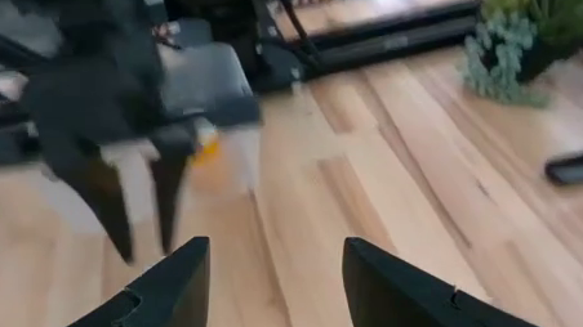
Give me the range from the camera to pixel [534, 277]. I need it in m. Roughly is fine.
0.31 metres
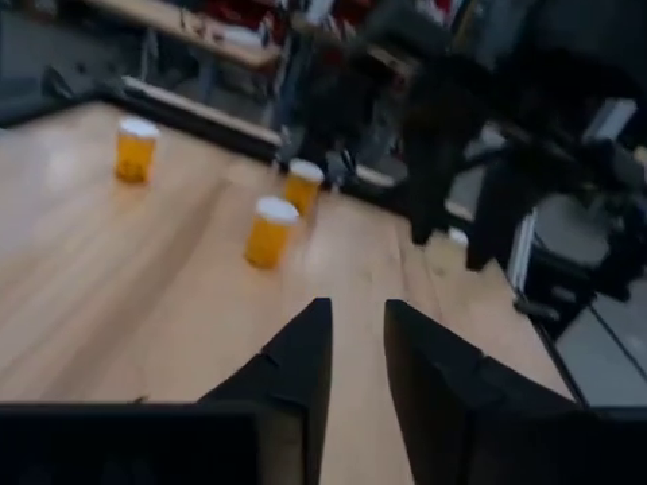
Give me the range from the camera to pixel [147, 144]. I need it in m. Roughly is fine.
0.51 metres
